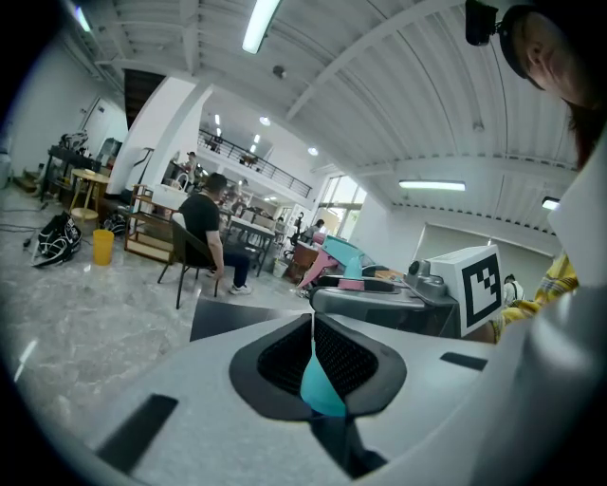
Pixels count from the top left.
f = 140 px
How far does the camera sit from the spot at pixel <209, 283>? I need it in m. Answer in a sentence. Relative to the camera, the spot at pixel <209, 283> sits at a depth of 1.5 meters.
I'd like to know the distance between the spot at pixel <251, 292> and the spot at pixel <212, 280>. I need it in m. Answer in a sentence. The direct distance between the spot at pixel <251, 292> and the spot at pixel <212, 280> works out to 0.5 meters.
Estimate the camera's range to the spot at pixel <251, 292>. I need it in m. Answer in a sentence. Measured from the camera, the spot at pixel <251, 292> is 1.7 meters away.
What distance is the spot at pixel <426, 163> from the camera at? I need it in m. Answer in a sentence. The distance from the camera to the spot at pixel <426, 163> is 1.8 meters.
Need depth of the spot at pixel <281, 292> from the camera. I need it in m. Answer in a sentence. The distance from the camera to the spot at pixel <281, 292> comes out to 2.1 meters.
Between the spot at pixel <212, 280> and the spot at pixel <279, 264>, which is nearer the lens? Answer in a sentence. Between the spot at pixel <279, 264> and the spot at pixel <212, 280>, the lens is nearest to the spot at pixel <212, 280>.
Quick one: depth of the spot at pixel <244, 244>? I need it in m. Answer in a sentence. The spot at pixel <244, 244> is at a depth of 2.5 meters.
